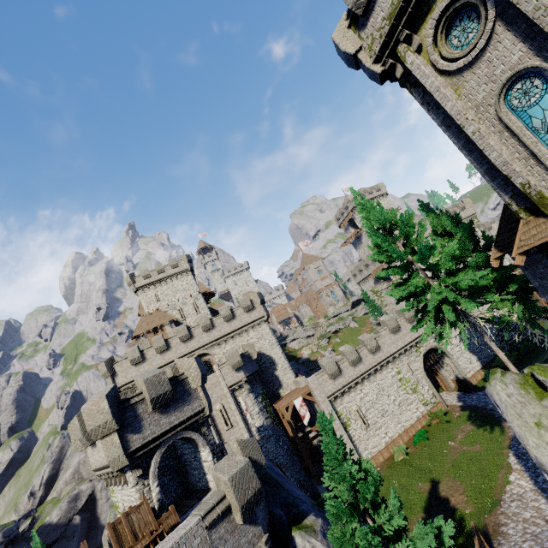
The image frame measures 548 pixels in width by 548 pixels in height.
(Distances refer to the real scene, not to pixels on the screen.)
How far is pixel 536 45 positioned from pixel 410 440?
33686 mm

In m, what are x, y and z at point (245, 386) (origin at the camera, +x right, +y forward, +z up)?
(-3.22, 30.77, -12.64)

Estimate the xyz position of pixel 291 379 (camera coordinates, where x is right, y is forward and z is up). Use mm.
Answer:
(2320, 36219, -13978)

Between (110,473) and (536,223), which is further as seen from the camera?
(110,473)

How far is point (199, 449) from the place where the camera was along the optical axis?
16719 mm

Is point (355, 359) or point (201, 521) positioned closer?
point (201, 521)

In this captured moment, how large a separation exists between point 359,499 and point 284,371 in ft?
85.3

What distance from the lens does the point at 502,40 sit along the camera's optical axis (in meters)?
9.88

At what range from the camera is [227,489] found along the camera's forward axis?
11781mm

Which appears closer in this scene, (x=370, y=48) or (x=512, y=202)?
(x=512, y=202)

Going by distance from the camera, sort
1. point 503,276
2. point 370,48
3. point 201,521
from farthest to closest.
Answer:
point 503,276 > point 370,48 > point 201,521

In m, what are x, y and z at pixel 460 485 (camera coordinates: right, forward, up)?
(14.21, 20.91, -16.10)

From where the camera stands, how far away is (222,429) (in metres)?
29.1

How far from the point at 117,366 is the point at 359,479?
1204 inches

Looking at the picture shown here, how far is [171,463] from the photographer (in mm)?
18562

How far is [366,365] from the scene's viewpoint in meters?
32.2

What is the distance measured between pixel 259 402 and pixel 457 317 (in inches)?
932

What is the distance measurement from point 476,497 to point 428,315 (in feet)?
47.2

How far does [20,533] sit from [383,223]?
77582 mm

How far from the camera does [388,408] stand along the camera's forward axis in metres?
31.3

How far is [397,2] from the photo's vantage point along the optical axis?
38.9 ft

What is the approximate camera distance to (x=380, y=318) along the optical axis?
35188 mm

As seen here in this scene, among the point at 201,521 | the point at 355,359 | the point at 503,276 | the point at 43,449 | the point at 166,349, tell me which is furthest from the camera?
the point at 43,449
